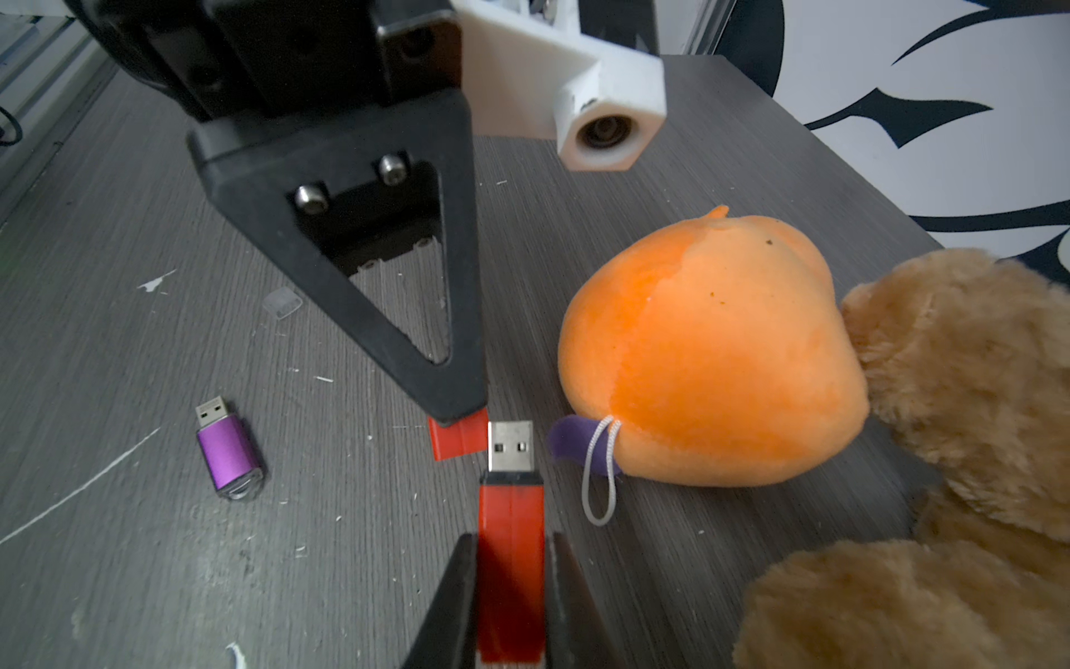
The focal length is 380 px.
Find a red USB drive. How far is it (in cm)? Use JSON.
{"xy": [510, 561], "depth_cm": 8.9}
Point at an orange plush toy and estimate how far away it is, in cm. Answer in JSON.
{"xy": [708, 354], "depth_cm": 12.6}
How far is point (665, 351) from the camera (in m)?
0.131
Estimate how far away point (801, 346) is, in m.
0.125
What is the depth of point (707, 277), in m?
0.138
